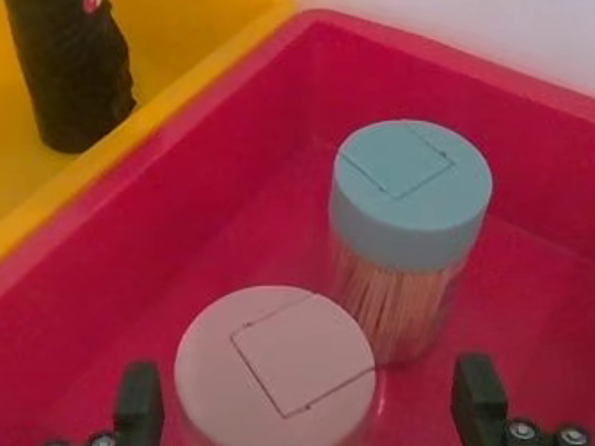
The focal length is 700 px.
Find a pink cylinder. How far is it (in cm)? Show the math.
Location: (276, 375)
Endpoints: (182, 414), (373, 394)
Apparent size = √((373 - 182)² + (414 - 394)²) = 192 px
Physical size ≈ 4.5 cm
Depth = focal length · physical size / apparent size = 700 · 4.5 / 192 = 16.4 cm
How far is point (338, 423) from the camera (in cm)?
16.2
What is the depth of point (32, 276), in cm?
20.9
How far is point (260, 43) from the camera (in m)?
0.29
